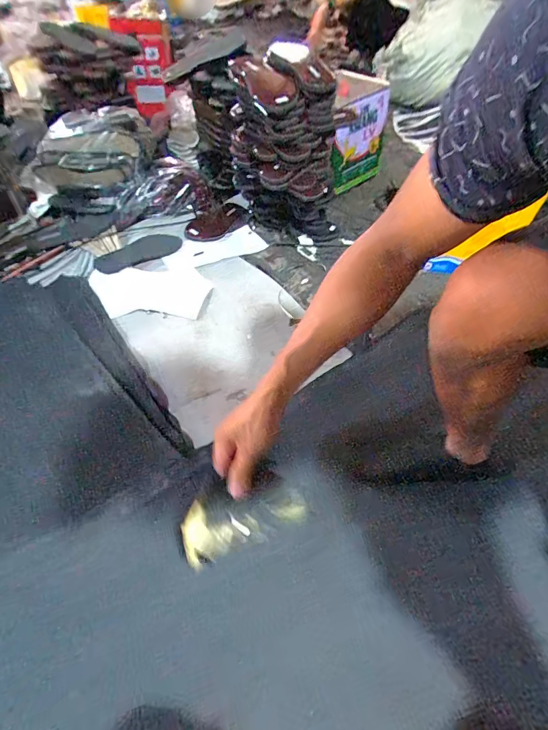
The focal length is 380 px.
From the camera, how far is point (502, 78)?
0.674 feet

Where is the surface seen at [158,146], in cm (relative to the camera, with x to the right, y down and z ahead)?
(-36.2, -68.8, 118.0)

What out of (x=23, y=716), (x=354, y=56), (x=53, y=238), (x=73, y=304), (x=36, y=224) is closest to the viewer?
(x=23, y=716)

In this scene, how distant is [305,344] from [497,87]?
291mm

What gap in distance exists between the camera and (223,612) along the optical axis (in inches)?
21.27

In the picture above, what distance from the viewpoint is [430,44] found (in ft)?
4.476

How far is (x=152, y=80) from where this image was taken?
5.056 ft

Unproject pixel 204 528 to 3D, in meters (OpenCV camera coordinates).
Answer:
(-0.084, 0.198, 0.455)

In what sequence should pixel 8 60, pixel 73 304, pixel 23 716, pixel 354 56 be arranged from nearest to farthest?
pixel 23 716, pixel 73 304, pixel 354 56, pixel 8 60

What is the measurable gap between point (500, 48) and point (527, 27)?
1.6cm

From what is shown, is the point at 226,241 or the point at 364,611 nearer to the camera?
the point at 364,611

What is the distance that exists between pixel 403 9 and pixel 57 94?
1349 mm

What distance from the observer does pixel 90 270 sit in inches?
37.26

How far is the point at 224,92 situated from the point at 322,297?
3.314 feet

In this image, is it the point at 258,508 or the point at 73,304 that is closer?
the point at 258,508

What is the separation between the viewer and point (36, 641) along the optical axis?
48.1 cm

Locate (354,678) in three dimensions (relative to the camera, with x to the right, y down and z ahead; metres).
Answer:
(0.109, 0.425, 0.507)

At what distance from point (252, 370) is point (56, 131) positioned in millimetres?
951

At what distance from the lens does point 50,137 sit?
1056 millimetres

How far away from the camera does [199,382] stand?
2.462 ft

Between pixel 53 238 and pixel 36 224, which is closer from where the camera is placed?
pixel 53 238

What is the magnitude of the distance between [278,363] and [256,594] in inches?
14.36

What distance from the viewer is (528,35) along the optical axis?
0.191 m
